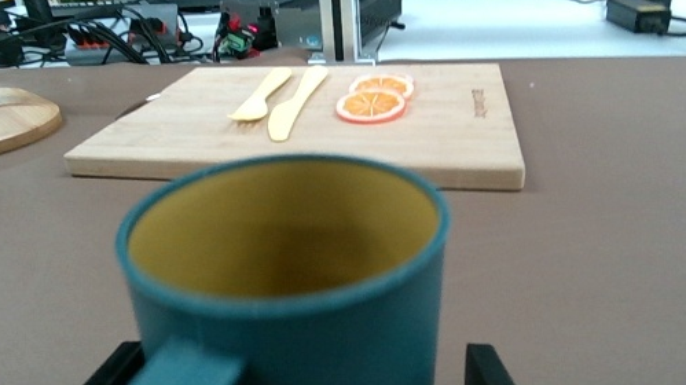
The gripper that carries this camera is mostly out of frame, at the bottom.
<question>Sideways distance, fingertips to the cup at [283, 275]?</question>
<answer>left 0.7 cm</answer>
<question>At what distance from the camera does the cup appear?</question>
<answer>approx. 16.5 cm</answer>
